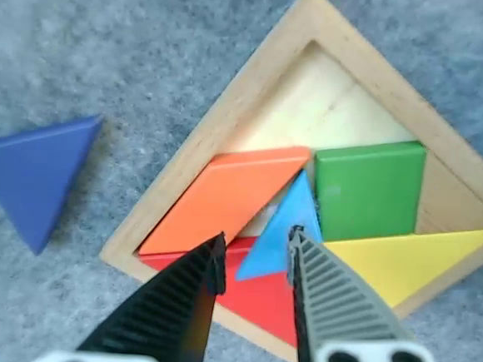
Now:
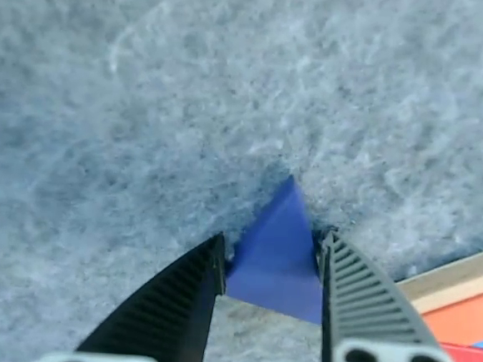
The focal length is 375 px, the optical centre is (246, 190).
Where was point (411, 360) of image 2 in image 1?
on the gripper
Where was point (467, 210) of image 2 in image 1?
[125, 121]
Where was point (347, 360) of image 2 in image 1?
on the gripper
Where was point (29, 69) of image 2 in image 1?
out of view
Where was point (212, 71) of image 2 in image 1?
out of view
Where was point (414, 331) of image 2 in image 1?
on the gripper
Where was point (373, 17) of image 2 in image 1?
out of view
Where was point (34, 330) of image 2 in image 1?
out of view
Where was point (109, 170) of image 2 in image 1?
out of view
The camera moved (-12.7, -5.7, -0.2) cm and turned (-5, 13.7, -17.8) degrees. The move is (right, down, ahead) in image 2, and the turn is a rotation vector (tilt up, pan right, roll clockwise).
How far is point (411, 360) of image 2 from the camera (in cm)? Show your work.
Match in image 1: it moves with the camera, so can't triangulate
Estimated depth ≈ 7.5 cm
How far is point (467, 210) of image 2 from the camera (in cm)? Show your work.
Match in image 1: (125, 121)
Lens distortion: small
Without the rotation = (125, 121) rotated by (5, -13.7, 17.8) degrees = (50, 24)
Disparity in x = 50 - 467 = -417 px
Pixels from centre = 50 - 246 = -196 px
Depth = (focal length · move right - pixels from centre · move ahead) / disparity = (375 · (-12.7) - (-196) · (-0.2)) / (-417) = (-4762.5 - 39.2) / (-417) = -4801.7 / (-417) = 11.5 cm
